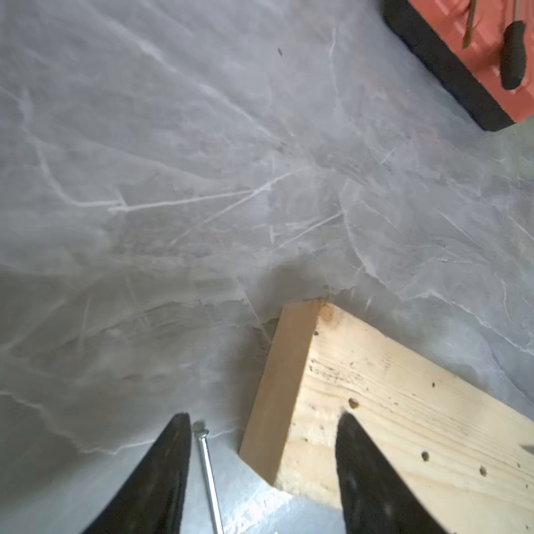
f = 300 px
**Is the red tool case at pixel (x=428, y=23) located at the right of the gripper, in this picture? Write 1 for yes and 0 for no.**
1

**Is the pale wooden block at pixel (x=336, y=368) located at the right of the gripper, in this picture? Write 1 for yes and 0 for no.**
1

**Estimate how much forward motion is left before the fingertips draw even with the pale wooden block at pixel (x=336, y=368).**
Around 4.5 cm to go.

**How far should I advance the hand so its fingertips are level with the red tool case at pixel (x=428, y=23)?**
29.3 cm in the pointing direction.

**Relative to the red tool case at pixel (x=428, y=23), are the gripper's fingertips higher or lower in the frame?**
In the frame, the gripper's fingertips appear lower than the red tool case at pixel (x=428, y=23).

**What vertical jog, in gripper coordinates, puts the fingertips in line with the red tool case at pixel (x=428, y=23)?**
Move the gripper 15.1 cm up.

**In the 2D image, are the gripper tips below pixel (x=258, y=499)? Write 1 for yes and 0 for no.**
0.

